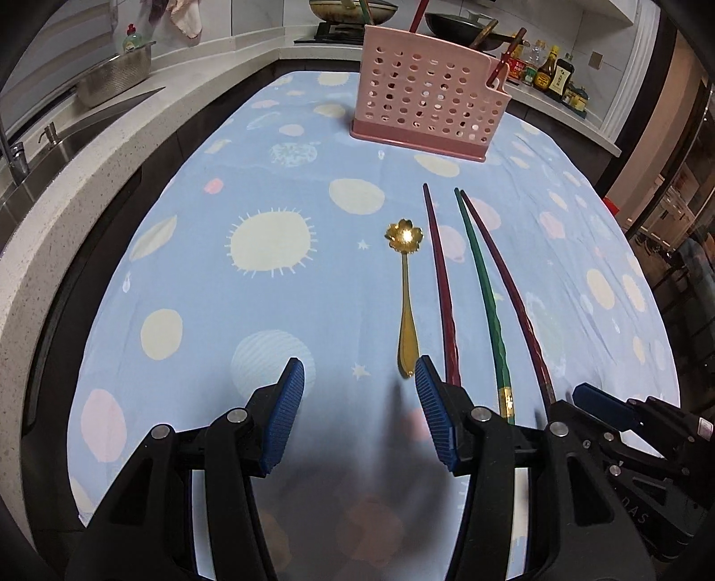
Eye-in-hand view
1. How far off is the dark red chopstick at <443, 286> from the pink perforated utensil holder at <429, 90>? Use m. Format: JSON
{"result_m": 0.223}
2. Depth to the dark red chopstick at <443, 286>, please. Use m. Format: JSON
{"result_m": 0.187}
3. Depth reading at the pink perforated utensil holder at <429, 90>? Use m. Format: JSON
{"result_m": 0.236}
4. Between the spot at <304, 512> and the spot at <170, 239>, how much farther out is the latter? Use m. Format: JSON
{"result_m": 0.077}
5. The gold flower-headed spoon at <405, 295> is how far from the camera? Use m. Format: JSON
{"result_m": 0.181}
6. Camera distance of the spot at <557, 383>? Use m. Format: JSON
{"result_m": 0.154}
